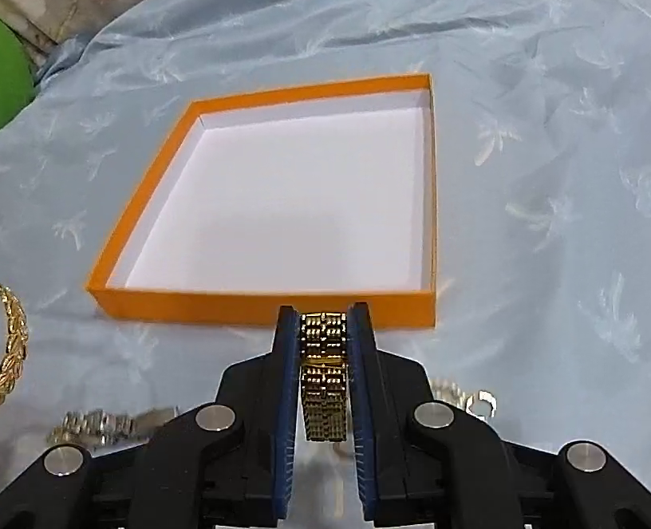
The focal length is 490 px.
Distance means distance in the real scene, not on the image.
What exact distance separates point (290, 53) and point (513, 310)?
0.375 m

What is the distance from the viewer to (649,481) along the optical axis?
0.543 feet

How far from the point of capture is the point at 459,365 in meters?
0.231

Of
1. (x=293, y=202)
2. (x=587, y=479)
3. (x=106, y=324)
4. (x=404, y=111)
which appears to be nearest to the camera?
(x=587, y=479)

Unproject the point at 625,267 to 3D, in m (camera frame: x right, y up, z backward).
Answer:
(0.167, -0.007, -0.240)

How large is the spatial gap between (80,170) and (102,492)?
44.0 centimetres

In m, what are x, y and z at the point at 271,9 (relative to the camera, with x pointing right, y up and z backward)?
(-0.061, 0.282, -0.498)

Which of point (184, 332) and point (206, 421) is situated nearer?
point (206, 421)

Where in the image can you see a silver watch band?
(99, 427)

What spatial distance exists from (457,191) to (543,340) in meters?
0.121

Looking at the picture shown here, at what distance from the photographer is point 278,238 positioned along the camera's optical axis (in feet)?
1.037

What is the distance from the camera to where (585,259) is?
0.248 metres

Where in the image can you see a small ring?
(482, 403)

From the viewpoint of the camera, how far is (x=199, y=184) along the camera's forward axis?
1.218ft

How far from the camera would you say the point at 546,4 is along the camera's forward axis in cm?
40.4

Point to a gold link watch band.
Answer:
(324, 375)

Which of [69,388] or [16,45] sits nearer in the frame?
[69,388]

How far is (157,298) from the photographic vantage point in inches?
10.64

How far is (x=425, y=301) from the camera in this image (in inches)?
9.11

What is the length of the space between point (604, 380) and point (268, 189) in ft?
0.827
